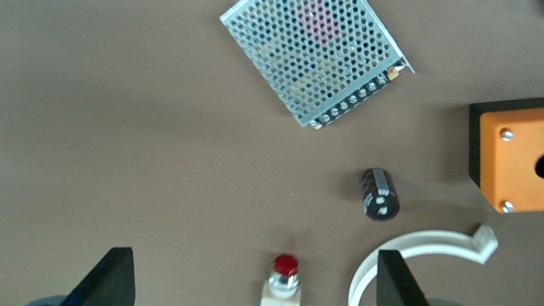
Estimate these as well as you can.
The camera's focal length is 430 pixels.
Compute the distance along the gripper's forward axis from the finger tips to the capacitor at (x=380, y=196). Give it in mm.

Along the tool axis, the capacitor at (x=380, y=196) sits beyond the tool tip by 179 mm.

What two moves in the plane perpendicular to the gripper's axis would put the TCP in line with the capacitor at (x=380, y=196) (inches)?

The alignment correction needed for the capacitor at (x=380, y=196) in the end effector's frame is 3.5 in to the right and 0.8 in down.

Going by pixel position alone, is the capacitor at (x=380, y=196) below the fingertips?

No.

